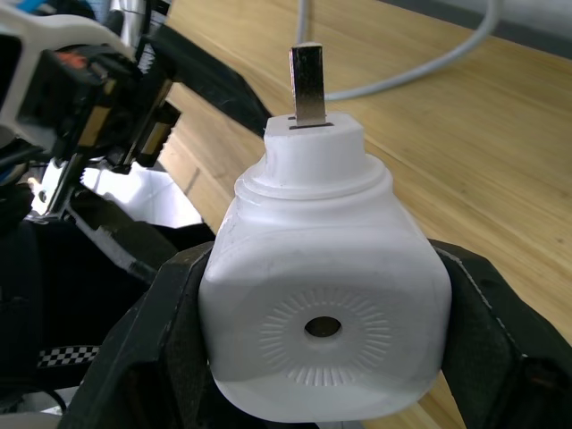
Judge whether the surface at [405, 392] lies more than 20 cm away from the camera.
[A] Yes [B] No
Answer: B
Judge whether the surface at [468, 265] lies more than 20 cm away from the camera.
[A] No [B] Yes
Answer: A
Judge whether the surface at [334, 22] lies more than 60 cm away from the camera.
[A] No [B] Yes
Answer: A
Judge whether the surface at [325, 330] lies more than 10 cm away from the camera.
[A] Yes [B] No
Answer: B
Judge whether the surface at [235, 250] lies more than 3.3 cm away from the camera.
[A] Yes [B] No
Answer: A
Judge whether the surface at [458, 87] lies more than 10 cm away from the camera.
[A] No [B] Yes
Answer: B
